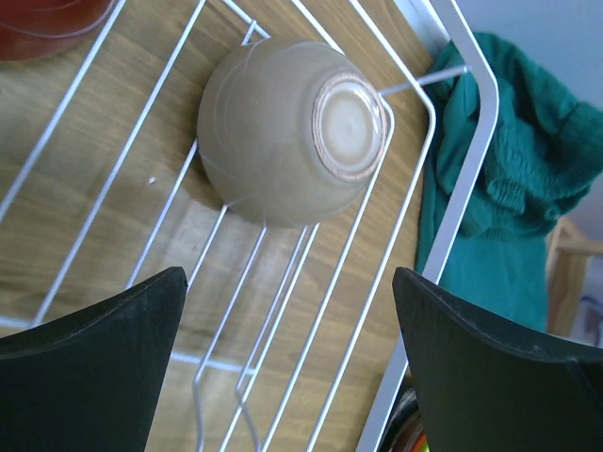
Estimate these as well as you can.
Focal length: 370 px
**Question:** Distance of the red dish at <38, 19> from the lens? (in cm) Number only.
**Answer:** 13.5

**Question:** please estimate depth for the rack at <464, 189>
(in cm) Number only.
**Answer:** 20.9

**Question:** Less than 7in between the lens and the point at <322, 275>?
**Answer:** nope

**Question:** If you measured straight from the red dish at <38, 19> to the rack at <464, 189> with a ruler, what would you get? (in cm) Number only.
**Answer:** 21.1

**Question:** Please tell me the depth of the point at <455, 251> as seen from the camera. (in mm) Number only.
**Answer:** 381

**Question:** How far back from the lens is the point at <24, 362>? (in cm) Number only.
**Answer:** 6.5

